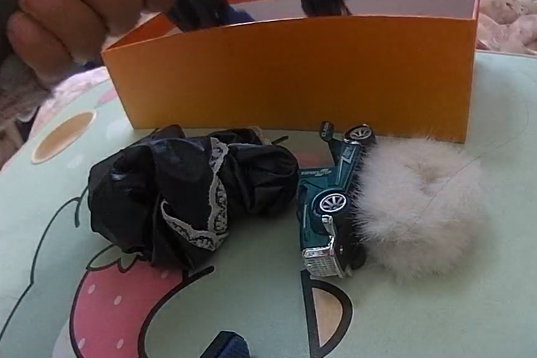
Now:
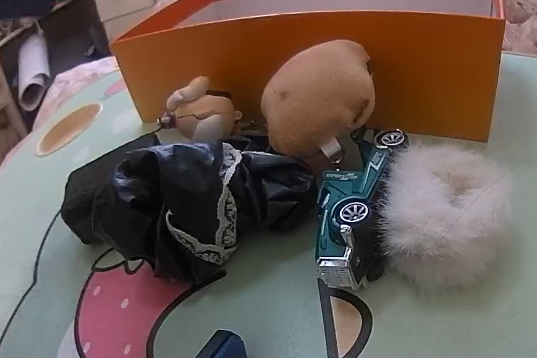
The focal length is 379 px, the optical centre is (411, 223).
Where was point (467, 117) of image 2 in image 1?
[444, 113]
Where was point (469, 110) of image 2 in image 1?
[448, 106]
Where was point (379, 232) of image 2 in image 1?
[354, 222]
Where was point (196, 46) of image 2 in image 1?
[185, 52]
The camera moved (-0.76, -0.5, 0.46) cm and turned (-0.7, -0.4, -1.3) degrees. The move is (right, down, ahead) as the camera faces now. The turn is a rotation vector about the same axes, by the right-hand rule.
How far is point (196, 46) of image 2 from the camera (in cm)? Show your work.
Same point in image 1: (185, 52)
Lens distortion: too large to triangulate
Estimated depth ≈ 16.9 cm
